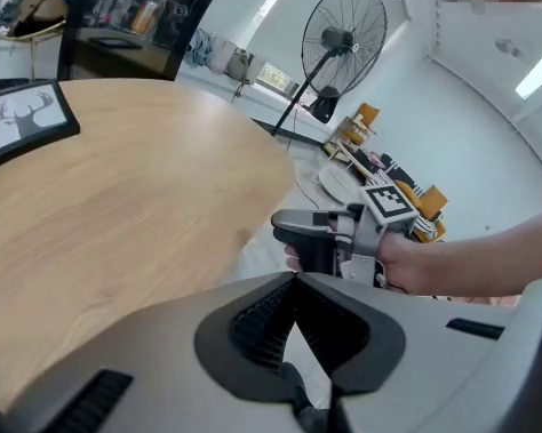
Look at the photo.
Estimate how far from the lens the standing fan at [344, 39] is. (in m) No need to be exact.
0.7 m
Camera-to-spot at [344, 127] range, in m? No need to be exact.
2.3 m
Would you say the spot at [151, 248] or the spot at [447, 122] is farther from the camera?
the spot at [447, 122]
